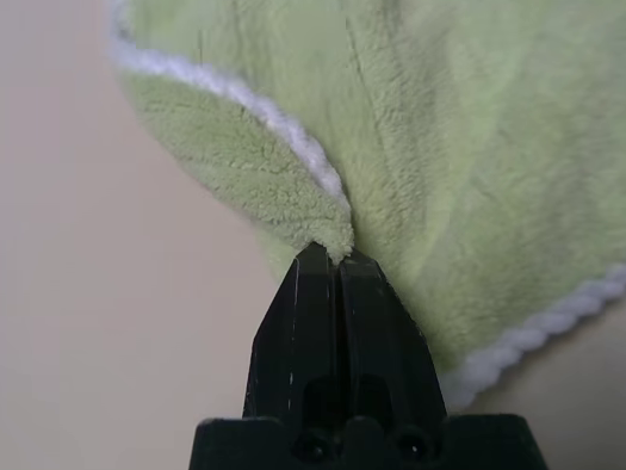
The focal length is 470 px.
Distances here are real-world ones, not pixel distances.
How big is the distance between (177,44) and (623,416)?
183mm

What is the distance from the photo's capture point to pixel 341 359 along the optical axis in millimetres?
90

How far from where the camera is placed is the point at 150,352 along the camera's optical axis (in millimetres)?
157

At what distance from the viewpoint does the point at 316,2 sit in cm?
15.5

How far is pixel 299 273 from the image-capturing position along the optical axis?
4.32 inches

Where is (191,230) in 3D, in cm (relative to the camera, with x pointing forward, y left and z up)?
(16.9, 4.4, 0.2)

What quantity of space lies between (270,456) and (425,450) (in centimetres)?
2.2

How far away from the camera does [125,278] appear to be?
0.542ft

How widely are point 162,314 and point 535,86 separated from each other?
0.138 m

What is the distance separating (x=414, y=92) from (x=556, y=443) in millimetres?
110

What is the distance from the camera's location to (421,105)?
0.469ft

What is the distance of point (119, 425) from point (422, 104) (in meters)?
0.139

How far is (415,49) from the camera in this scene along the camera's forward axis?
5.77 inches

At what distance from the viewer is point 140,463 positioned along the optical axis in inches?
5.78

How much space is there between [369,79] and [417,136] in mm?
24

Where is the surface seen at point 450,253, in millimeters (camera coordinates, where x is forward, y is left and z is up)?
(132, -37, -5)

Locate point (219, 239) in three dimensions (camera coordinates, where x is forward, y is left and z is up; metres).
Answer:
(0.168, 0.033, -0.001)

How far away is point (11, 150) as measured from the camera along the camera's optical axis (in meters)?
0.184
